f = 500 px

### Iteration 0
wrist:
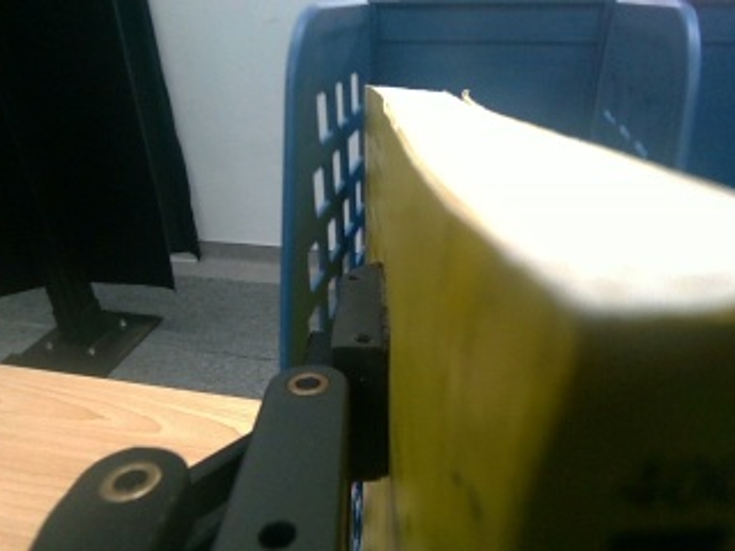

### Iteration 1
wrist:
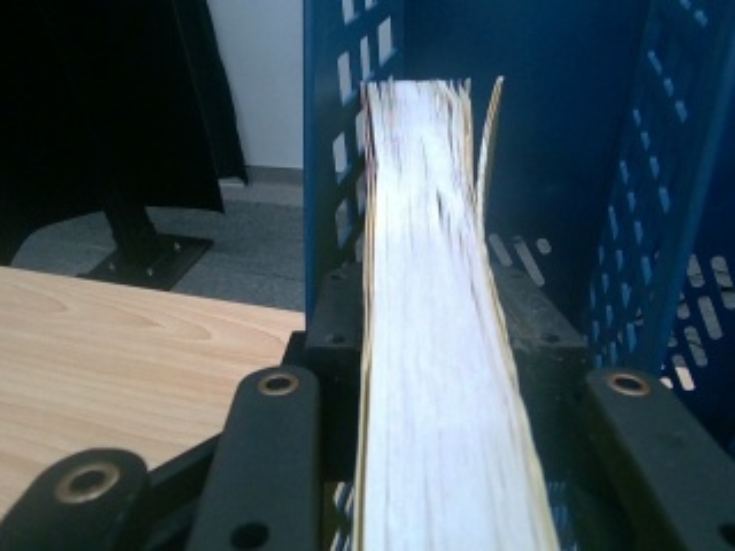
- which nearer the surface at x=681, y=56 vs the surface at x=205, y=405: the surface at x=681, y=56
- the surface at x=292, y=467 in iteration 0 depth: 2.5 inches
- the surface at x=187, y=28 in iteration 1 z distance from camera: 61.4 inches
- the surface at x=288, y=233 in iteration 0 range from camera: 4.7 inches
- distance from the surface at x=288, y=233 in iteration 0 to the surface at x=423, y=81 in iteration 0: 4.1 inches
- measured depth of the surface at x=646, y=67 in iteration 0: 4.9 inches
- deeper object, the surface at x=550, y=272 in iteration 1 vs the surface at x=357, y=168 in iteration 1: the surface at x=550, y=272 in iteration 1
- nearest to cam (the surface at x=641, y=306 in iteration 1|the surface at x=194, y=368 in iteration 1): the surface at x=641, y=306 in iteration 1
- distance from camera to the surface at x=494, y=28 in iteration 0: 6.9 inches
